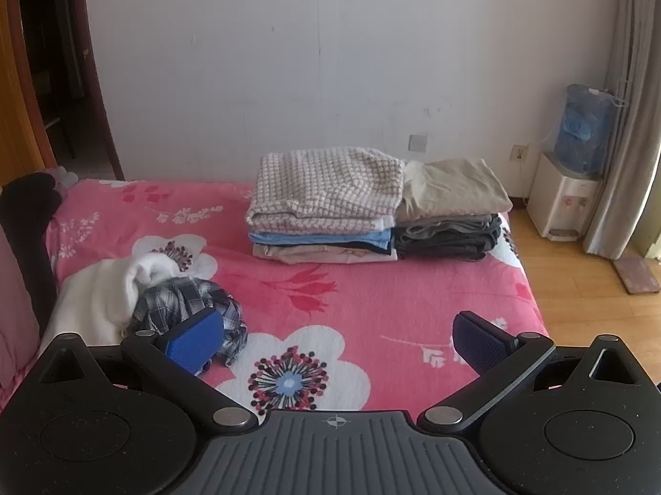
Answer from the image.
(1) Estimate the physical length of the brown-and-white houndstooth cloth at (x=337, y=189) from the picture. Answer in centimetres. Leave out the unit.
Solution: 27.8
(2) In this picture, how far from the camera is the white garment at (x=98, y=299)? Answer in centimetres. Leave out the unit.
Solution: 49.8
